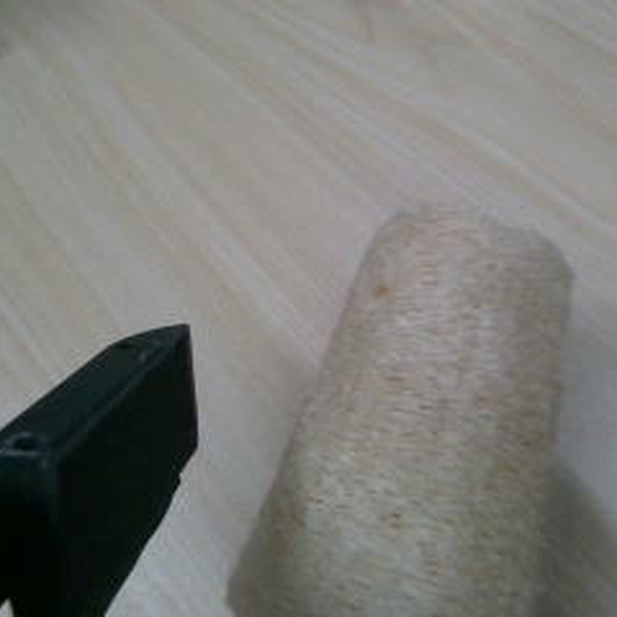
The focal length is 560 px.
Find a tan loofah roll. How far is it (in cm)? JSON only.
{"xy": [402, 520], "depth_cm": 8.2}
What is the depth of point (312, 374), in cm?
14.6
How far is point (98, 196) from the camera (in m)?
0.181
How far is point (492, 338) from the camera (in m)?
0.096
